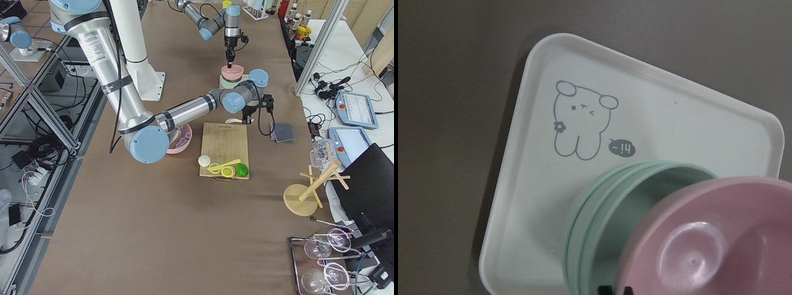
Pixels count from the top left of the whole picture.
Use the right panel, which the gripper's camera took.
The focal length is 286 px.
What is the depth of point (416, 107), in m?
0.20
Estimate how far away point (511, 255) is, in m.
0.23
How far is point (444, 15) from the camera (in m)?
0.21
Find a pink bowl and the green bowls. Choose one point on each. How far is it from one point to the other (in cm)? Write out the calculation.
Pink bowl: pixel (712, 239), depth ~ 21.7 cm
Green bowls: pixel (602, 221), depth ~ 16.4 cm
Difference across the image ~ 8.9 cm
Depth difference = 21.7 - 16.4 = 5.3 cm
Straight-line distance = sqrt(difference across the image**2 + depth difference**2) = sqrt(8.9**2 + 5.3**2) = 10.4 cm
